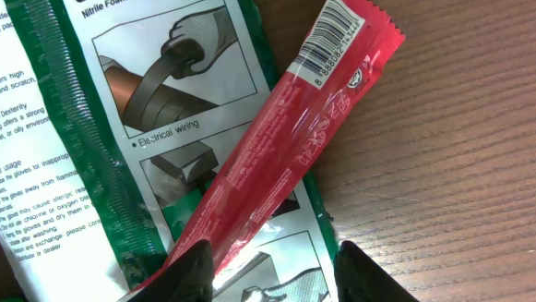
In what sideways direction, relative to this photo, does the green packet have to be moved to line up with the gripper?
right
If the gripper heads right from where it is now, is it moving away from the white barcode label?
no
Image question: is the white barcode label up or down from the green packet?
up
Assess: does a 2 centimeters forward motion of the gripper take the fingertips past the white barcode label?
no
